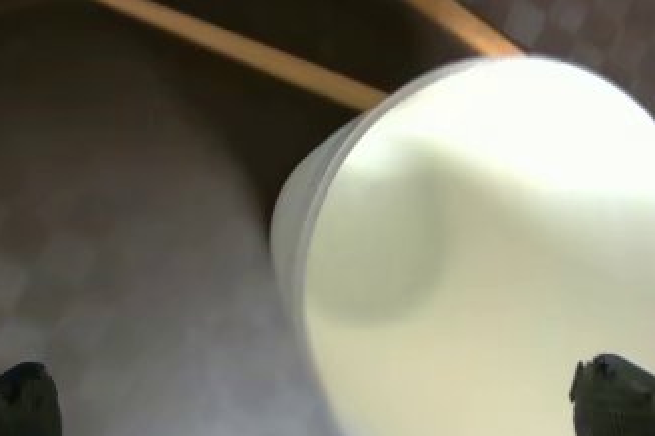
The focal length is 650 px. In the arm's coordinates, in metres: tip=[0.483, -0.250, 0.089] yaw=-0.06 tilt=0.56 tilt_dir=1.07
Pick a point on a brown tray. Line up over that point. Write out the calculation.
Brown tray: at (12, 162)
Spot straight below the gripper: (296, 385)
Gap right in the picture ≈ -0.056 m
Gap up in the picture ≈ 0.038 m
Picture right, in the arm's axes = (cos(yaw), sin(yaw)) = (cos(-0.06), sin(-0.06)) = (0.998, -0.060)
Picture up, in the arm's axes = (-sin(yaw), cos(yaw)) = (0.060, 0.998)
Move = gap right × picture right + gap up × picture up = -0.056 × (0.998, -0.060) + 0.038 × (0.060, 0.998) = (-0.054, 0.041) m
Target = tip + move = (0.483, -0.250) + (-0.054, 0.041) = (0.429, -0.209) m
Length of the move = √((-0.054)² + 0.041²) = 0.068 m
Lined up before the move (within 0.02 m)? 0.068 ≥ 0.02, so no
